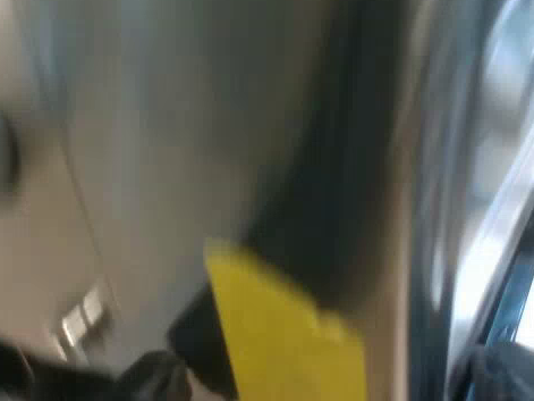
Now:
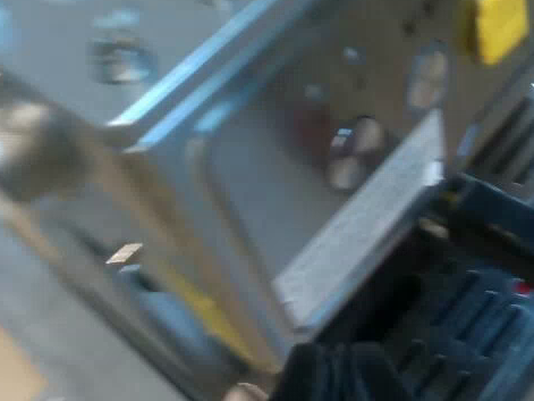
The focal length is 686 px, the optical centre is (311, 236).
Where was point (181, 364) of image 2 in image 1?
out of view
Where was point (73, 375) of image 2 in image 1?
out of view
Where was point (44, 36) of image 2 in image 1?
out of view
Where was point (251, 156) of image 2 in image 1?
out of view
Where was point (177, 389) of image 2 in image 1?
out of view
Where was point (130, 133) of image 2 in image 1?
out of view
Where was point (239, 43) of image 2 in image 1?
out of view
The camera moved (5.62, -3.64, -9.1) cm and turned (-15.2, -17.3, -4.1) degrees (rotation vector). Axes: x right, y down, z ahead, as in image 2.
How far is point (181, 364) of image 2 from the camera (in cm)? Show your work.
In image 1: out of view, so can't triangulate
Depth by eye ~ 36.5 cm
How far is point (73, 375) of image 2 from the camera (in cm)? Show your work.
In image 1: out of view, so can't triangulate
Depth by eye ~ 43.4 cm
